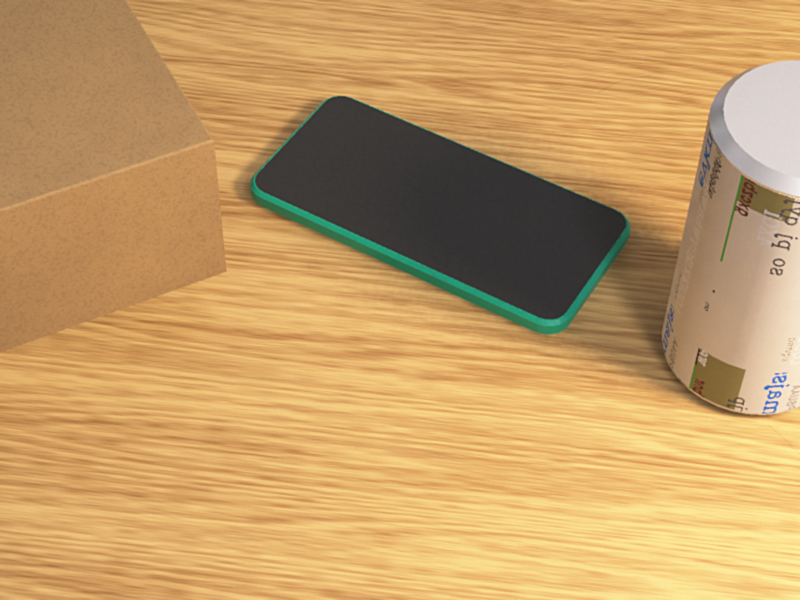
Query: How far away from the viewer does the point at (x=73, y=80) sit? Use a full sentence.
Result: The depth of the point at (x=73, y=80) is 0.615 metres.
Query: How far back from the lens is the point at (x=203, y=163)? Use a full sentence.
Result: The distance from the camera to the point at (x=203, y=163) is 0.601 metres.
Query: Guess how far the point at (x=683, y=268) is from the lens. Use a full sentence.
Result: The picture puts the point at (x=683, y=268) at a depth of 0.584 metres.
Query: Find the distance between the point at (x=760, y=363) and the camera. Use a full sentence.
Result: Measured from the camera, the point at (x=760, y=363) is 0.581 metres away.
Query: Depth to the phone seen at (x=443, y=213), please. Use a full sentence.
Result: The picture puts the phone seen at (x=443, y=213) at a depth of 0.662 metres.
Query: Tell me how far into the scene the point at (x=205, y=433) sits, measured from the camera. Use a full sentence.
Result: From the viewpoint of this photo, the point at (x=205, y=433) is 0.598 metres away.
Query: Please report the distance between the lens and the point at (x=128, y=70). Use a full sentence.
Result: The range from the camera to the point at (x=128, y=70) is 0.619 metres.
